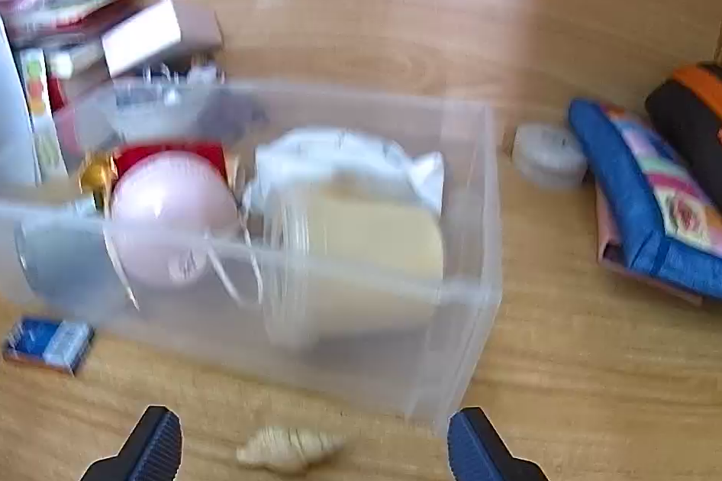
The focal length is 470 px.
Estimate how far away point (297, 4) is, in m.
0.331
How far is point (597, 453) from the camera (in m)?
0.168
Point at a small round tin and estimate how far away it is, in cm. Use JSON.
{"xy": [549, 154], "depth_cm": 31.6}
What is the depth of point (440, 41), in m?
0.328
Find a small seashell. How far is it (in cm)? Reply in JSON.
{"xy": [291, 448], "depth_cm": 16.6}
